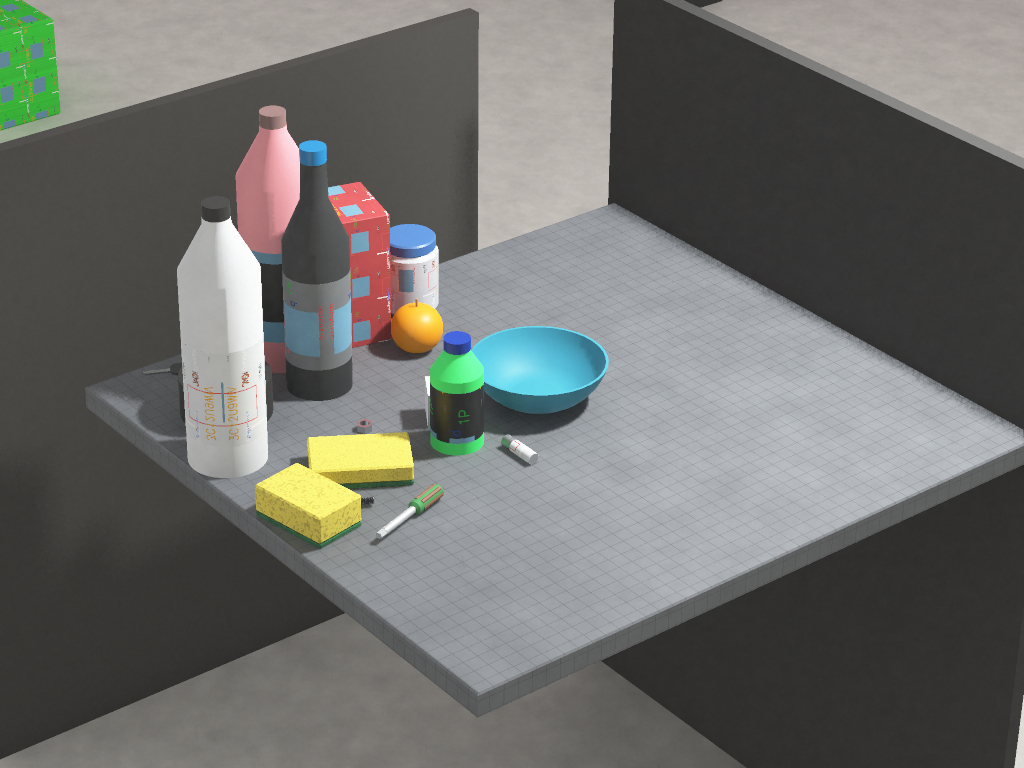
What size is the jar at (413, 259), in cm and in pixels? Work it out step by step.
Real size ≈ 9.4 cm
Edge pixels: (413, 224), (415, 302)
Size in pixels = √((415 − 413)² + (302 − 224)²) = 78 px
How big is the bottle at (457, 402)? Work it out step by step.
Real size ≈ 13.9 cm
Edge pixels: (457, 331), (457, 454)
Size in pixels = 454 − 331 = 123 px
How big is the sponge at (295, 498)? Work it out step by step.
Real size ≈ 11.1 cm
Edge pixels: (262, 481), (354, 529)
Size in pixels = √((354 − 262)² + (529 − 481)²) = 104 px
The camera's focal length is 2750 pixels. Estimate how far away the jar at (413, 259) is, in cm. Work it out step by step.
Distance from the camera = focal length × real size / size in pixels = 2750 × 9.4 / 78 = 331.4 cm
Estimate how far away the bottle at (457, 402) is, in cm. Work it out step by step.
Distance from the camera = focal length × real size / size in pixels = 2750 × 13.9 / 123 = 310.8 cm
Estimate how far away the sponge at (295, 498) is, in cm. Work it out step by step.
Distance from the camera = focal length × real size / size in pixels = 2750 × 11.1 / 104 = 293.5 cm
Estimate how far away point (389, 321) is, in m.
3.238
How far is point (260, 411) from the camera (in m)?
2.970
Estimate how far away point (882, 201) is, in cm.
315.9
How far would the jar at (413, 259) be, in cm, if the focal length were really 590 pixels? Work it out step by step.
Distance from the camera = focal length × real size / size in pixels = 590 × 9.4 / 78 = 71.1 cm
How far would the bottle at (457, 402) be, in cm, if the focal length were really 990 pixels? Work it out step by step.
Distance from the camera = focal length × real size / size in pixels = 990 × 13.9 / 123 = 111.9 cm
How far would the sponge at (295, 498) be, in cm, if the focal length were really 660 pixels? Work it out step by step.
Distance from the camera = focal length × real size / size in pixels = 660 × 11.1 / 104 = 70.4 cm
